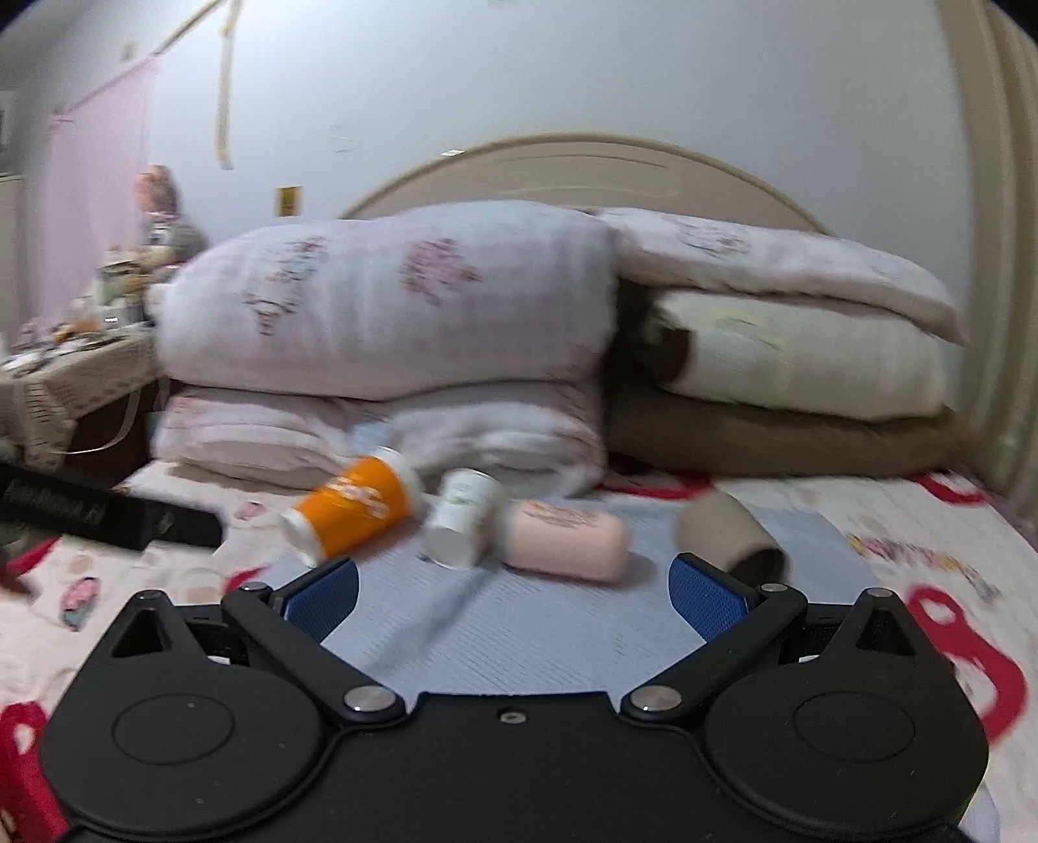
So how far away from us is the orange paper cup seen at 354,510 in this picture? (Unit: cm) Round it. about 45 centimetres
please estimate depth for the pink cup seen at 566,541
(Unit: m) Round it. about 0.41 metres
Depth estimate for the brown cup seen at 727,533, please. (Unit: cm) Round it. about 37 centimetres
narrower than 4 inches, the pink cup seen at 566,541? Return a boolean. true
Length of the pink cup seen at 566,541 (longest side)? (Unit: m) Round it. about 0.11 metres
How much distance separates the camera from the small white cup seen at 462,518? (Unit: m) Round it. about 0.43 metres
